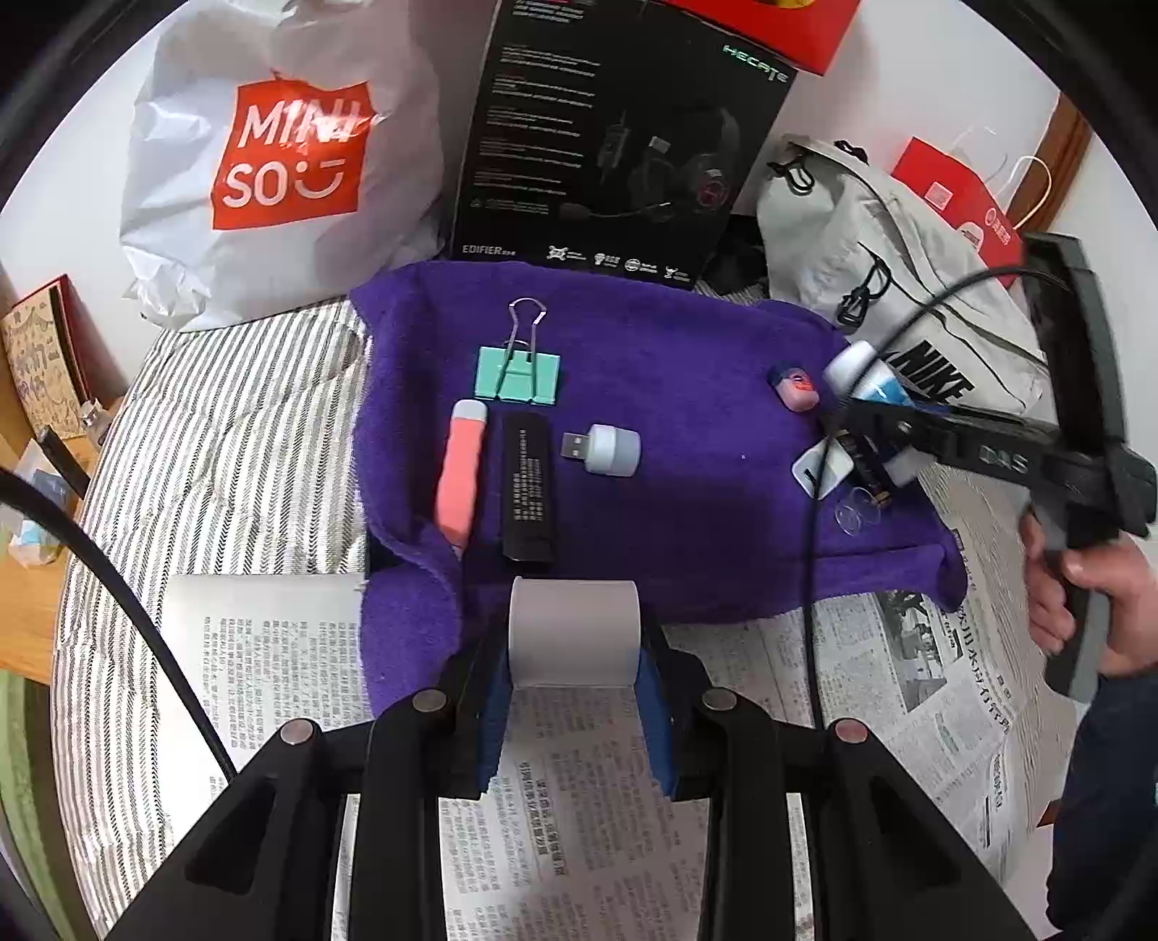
1. Reading the photo as a north-up map, which of the white paper roll or the white charger would you reach first when walking in from its southern edge?
the white paper roll
2. Would a gripper starting at the right edge of the image have less or more risk of hitting the Miniso bag at (275, 178) than one at the left edge?
less
3. Subtracting the camera distance of the white charger from that of the white paper roll, is the result positive or negative?
negative
4. If the items were listed from top to bottom as they appear in the image, would the white charger come before the white paper roll?
yes
5. With only the camera's flash lighting them and equally reflective surfaces, which should I tell someone will look dimmer, the white charger or the white paper roll?
the white charger
